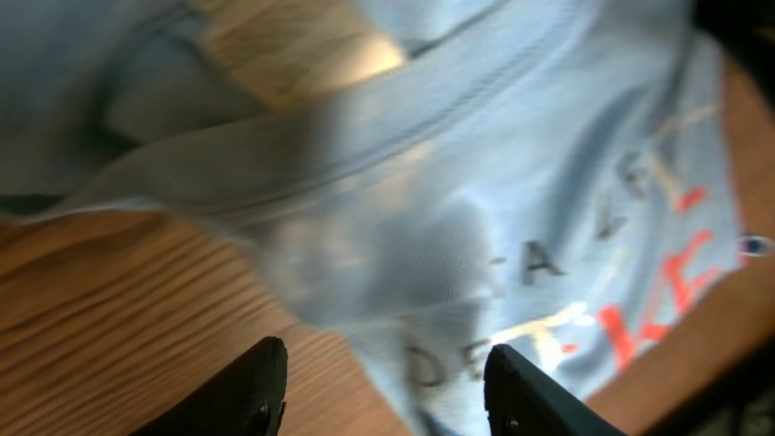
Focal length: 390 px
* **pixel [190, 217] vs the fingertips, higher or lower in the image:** higher
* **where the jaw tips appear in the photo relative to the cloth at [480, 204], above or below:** below
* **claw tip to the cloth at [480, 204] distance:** 0.079 m
